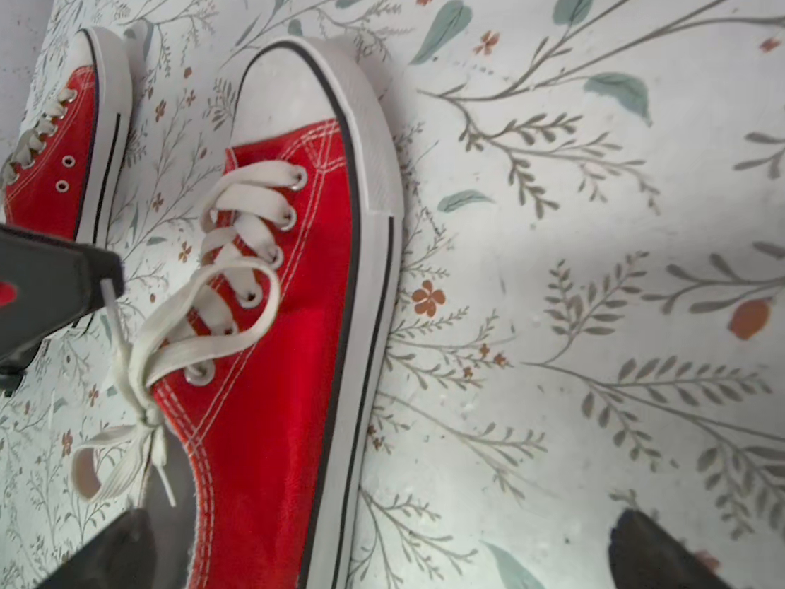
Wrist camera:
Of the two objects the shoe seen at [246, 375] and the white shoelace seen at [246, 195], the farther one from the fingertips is the white shoelace.
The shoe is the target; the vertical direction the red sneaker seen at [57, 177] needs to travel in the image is down.
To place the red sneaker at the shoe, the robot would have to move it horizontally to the right in the image.
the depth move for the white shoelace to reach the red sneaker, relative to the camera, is farther
